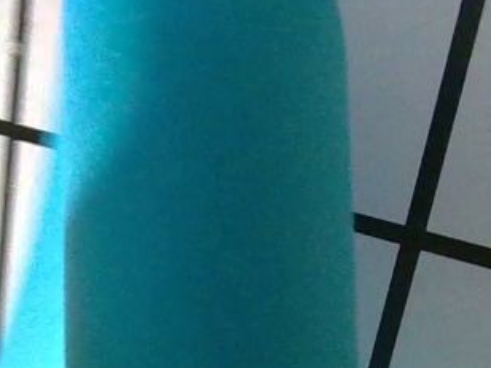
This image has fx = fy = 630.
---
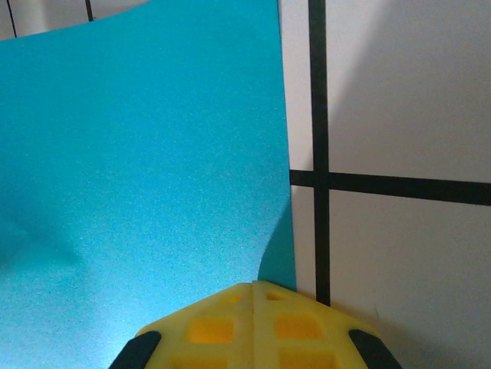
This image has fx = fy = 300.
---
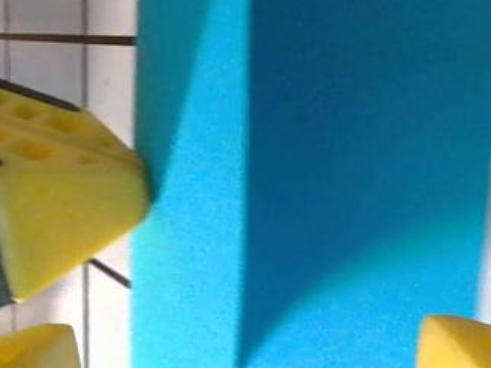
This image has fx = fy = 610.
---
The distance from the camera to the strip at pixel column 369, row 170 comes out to 15.1 centimeters.
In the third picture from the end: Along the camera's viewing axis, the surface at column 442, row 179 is 12.3 centimeters out.
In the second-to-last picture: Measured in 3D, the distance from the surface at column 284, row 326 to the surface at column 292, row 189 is 3.3 centimeters.
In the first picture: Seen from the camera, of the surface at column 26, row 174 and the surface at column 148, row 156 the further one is the surface at column 26, row 174.
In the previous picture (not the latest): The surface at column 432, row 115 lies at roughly 5.4 centimeters from the camera.
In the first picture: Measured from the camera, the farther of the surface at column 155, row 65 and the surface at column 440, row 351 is the surface at column 440, row 351.
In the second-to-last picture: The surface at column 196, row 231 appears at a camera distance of 10.1 centimeters.
